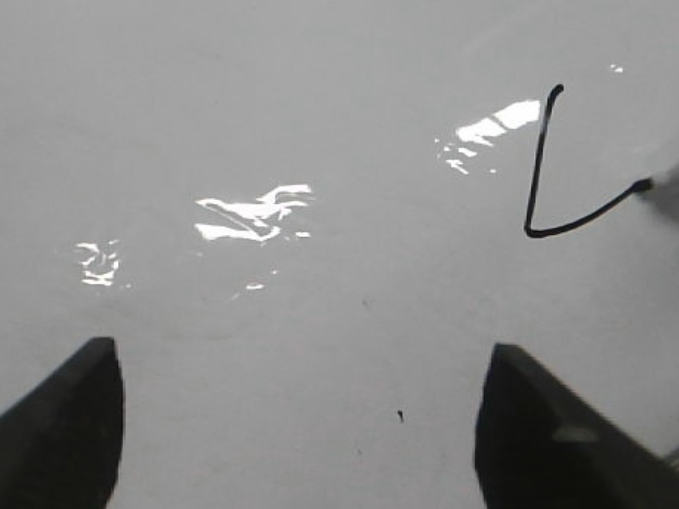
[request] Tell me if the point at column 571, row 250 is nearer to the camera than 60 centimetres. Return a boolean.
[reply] True
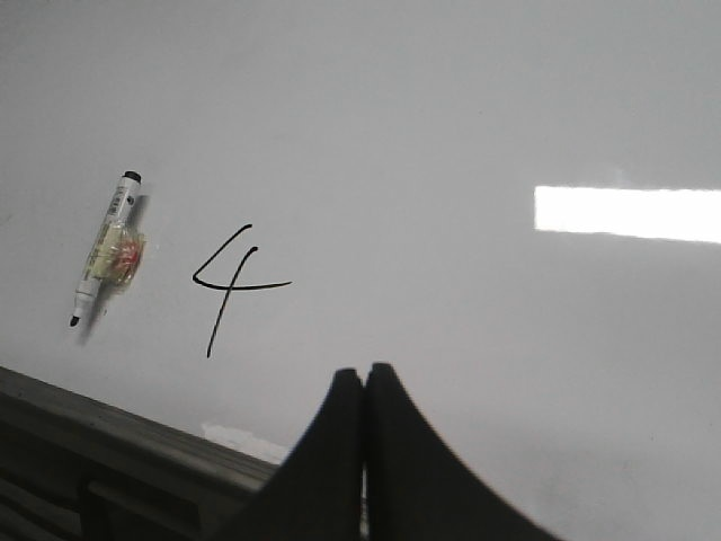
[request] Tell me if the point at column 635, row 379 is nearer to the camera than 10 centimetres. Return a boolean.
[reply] False
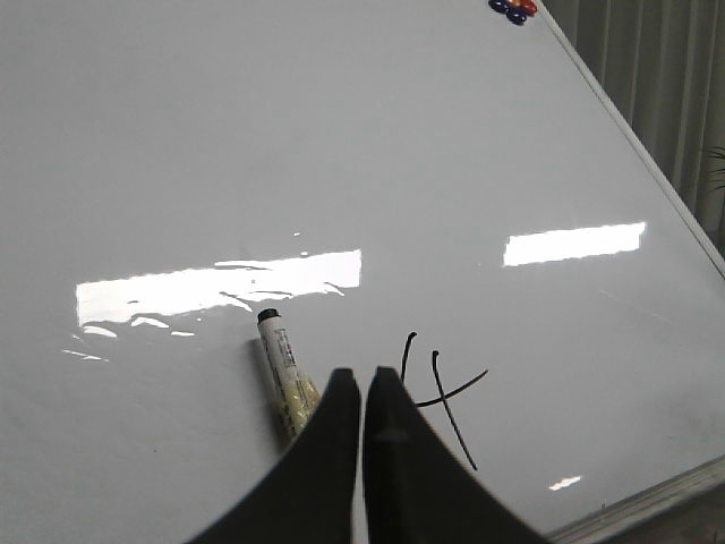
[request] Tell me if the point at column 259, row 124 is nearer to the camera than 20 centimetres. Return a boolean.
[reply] False
